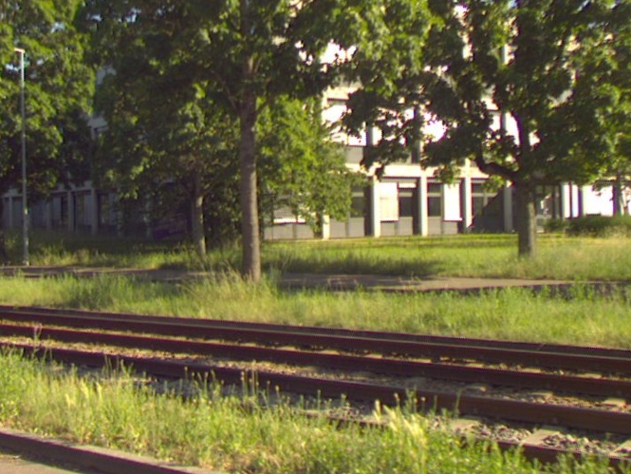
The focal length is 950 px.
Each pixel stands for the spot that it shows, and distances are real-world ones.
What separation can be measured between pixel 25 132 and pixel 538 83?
2053 cm

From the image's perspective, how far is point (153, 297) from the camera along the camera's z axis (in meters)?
17.0

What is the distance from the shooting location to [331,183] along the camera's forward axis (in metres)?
41.5

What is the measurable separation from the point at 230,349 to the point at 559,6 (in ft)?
61.0

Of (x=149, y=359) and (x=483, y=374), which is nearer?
(x=483, y=374)

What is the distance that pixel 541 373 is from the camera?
437 inches

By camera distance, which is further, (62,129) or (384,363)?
(62,129)

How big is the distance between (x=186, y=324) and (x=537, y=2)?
62.3ft

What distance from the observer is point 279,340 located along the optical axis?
43.8 ft

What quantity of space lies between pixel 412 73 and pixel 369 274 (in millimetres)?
12838

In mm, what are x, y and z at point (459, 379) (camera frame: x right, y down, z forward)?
(1443, 1430, 10312)

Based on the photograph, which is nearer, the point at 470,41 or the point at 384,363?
the point at 384,363

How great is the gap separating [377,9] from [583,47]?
11787 millimetres

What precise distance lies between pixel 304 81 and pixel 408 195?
48353 mm

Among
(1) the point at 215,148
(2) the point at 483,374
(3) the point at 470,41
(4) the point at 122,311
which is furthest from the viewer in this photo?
(1) the point at 215,148

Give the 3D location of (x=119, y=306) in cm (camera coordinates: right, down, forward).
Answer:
(-353, 122, 1680)

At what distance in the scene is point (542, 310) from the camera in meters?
14.8

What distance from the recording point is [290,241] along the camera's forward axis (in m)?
48.6

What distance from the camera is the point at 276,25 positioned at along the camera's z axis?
16176 millimetres

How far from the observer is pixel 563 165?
26.2 meters

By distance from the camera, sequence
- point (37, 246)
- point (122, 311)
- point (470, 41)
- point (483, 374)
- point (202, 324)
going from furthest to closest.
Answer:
point (37, 246) → point (470, 41) → point (122, 311) → point (202, 324) → point (483, 374)

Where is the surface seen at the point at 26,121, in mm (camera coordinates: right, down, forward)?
(-11989, -4685, 37931)

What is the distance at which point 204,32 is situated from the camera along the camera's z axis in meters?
16.3
